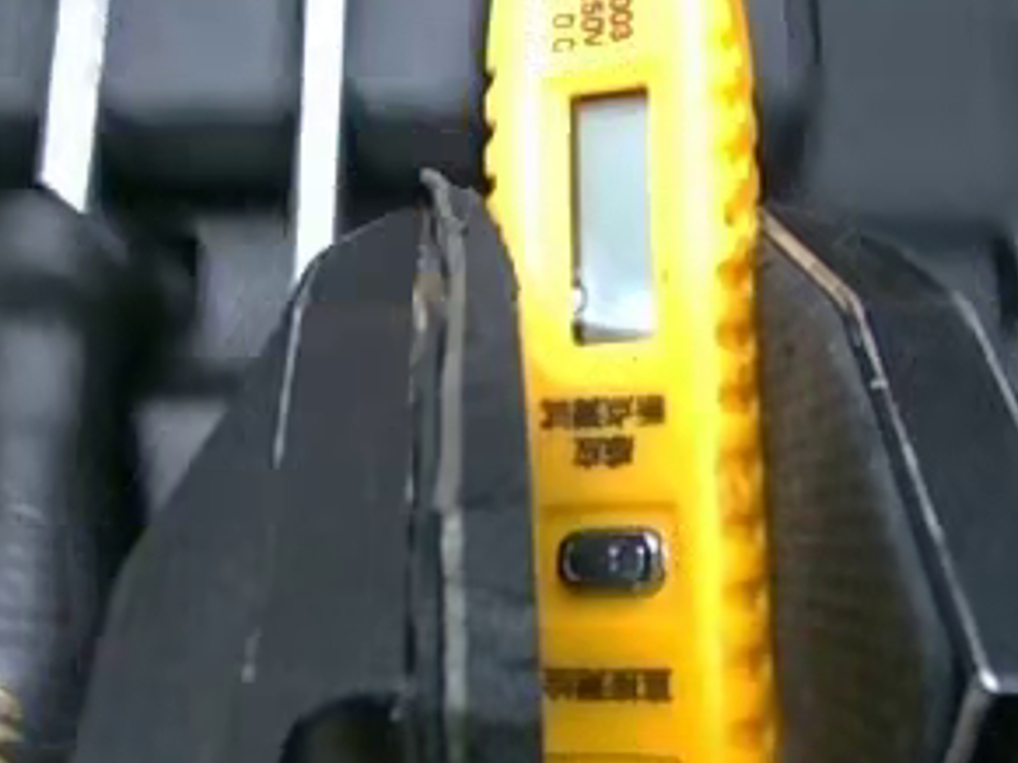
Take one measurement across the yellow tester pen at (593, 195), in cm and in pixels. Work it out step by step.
Real size: about 1.8 cm
Endpoints: (495, 200), (757, 187)
Apparent size = sqrt((757 - 495)^2 + (200 - 187)^2) = 262 px
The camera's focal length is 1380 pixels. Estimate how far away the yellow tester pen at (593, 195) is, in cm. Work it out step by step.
Depth = focal length * real size / apparent size = 1380 * 1.8 / 262 = 9.5 cm
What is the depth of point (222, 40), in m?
0.14
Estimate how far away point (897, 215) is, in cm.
14.5
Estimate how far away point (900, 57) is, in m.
0.15
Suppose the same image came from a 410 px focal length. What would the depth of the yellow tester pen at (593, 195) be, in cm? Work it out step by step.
Depth = focal length * real size / apparent size = 410 * 1.8 / 262 = 2.8 cm
